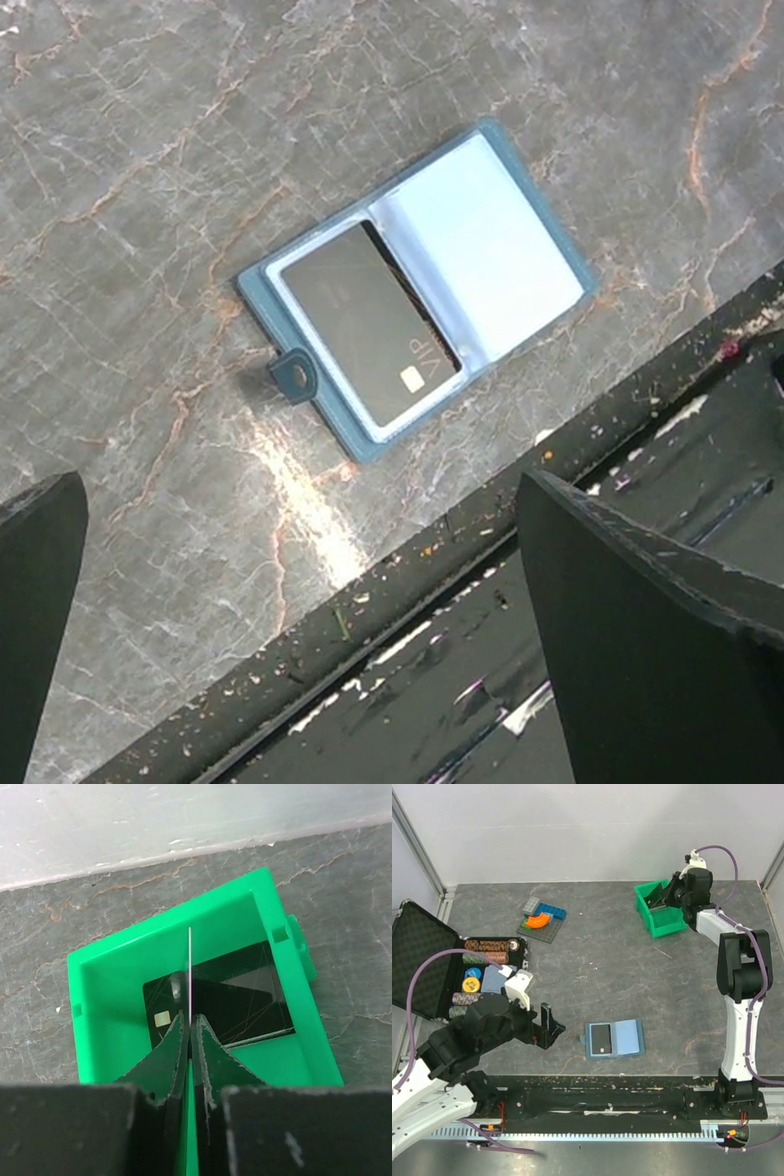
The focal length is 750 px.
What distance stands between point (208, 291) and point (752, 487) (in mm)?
318

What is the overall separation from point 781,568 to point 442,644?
0.695 feet

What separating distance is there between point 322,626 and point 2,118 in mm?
261

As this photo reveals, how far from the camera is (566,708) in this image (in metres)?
0.125

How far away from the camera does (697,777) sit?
85 mm

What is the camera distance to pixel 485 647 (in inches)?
14.21

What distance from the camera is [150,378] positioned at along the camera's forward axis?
31.3 cm

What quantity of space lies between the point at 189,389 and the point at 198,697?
0.130 meters

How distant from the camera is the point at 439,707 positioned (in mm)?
347

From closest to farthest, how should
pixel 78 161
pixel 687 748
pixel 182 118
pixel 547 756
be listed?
pixel 687 748, pixel 78 161, pixel 182 118, pixel 547 756

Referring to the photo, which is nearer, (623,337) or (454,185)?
(454,185)

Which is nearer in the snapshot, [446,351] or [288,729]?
[288,729]

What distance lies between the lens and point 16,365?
291 mm

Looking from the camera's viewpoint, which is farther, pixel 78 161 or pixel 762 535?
pixel 762 535

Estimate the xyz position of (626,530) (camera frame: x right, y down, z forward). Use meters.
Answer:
(0.034, 0.020, 0.114)

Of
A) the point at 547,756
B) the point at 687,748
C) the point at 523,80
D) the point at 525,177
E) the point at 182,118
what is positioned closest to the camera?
the point at 687,748

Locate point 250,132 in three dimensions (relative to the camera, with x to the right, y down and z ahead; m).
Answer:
(-0.067, -0.122, 0.348)

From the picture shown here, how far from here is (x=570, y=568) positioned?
12.3cm

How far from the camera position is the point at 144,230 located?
0.321 m

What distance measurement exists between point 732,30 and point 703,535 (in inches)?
12.37

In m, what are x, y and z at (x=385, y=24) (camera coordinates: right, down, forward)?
(-0.005, -0.188, 0.387)

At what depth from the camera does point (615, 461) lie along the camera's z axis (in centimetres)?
41.1

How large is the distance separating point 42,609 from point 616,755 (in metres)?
0.090
